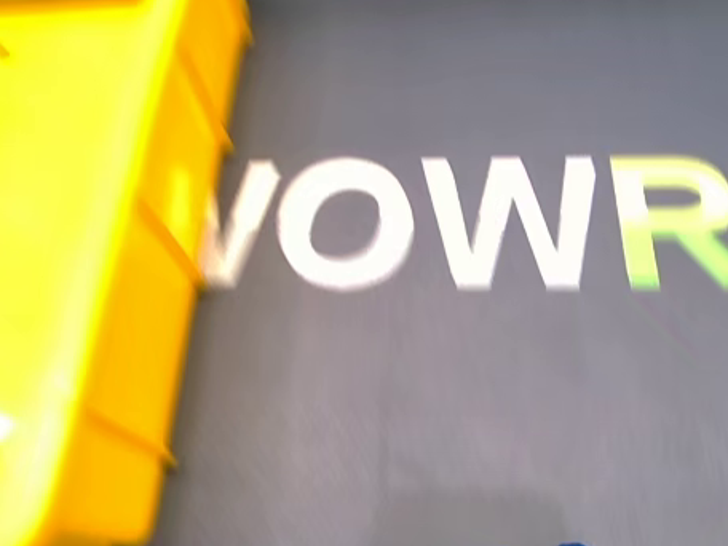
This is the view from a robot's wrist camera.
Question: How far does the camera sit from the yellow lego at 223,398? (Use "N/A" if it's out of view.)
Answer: N/A

